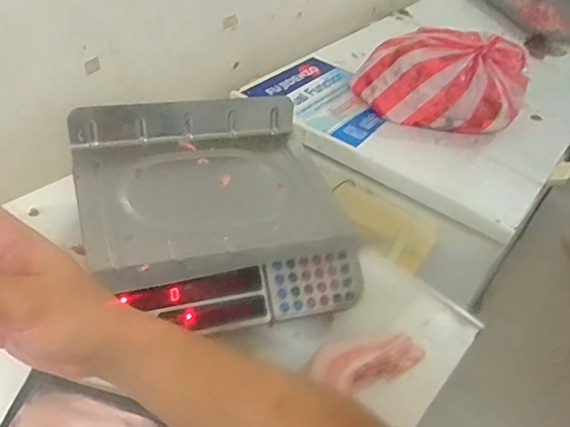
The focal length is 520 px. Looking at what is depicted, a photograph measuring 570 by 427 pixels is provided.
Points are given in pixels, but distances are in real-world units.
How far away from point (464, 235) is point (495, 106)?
0.289 m

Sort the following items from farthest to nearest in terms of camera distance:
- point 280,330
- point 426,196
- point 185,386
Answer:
1. point 426,196
2. point 280,330
3. point 185,386

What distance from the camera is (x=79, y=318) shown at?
300 mm

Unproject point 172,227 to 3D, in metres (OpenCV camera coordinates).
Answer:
(-0.143, 0.018, 0.648)

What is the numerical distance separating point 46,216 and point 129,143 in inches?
6.97

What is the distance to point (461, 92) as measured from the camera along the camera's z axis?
3.556 ft

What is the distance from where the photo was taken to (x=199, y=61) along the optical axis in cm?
115.9

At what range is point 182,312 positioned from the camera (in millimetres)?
622

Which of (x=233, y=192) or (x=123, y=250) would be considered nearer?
(x=123, y=250)

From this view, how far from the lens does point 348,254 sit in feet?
2.305

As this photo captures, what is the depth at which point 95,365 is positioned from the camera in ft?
1.039

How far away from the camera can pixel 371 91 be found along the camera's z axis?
1.154 meters

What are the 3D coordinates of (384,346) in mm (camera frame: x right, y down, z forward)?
(120, 162, 637)

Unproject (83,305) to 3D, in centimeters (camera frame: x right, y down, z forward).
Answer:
(-12.2, 5.6, 30.2)

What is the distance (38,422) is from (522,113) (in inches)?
44.15

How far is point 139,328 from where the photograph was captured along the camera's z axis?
0.332 meters

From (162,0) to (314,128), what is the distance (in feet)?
1.263

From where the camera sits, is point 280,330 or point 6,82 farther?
point 6,82

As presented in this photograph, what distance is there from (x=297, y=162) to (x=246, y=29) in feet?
1.874

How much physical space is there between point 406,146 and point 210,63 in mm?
479

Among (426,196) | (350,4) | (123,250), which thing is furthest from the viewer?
(350,4)

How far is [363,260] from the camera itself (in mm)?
722
